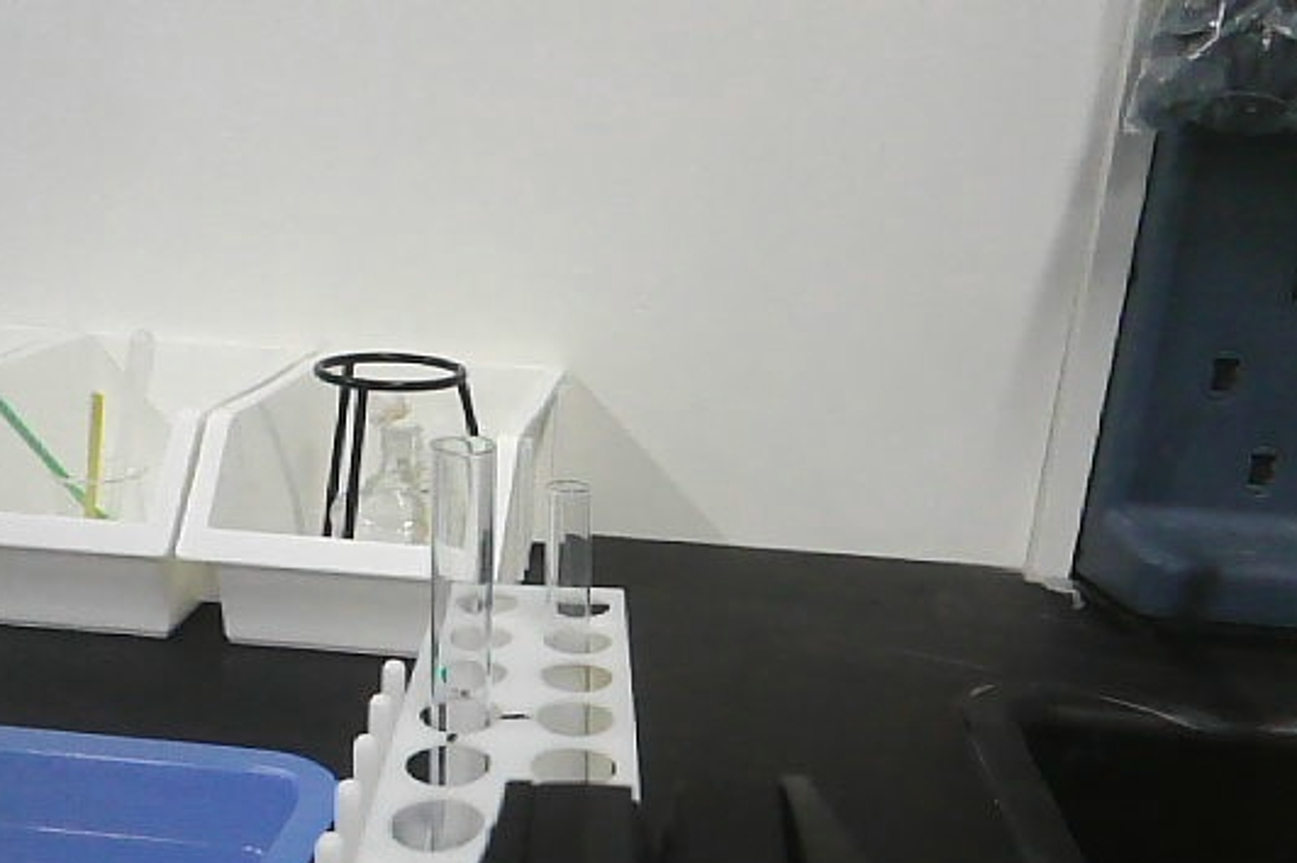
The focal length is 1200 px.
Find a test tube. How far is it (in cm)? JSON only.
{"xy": [464, 461], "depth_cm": 31.8}
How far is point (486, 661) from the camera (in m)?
0.373
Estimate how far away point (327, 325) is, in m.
0.776
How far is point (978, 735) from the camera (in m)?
0.573
